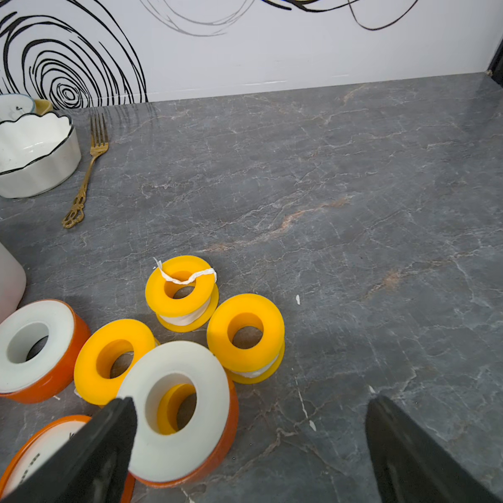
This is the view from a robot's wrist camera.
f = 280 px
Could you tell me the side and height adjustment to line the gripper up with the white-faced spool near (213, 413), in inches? 0.8 to the left; 2.3 down
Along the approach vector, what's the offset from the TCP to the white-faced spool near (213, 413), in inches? 1.6
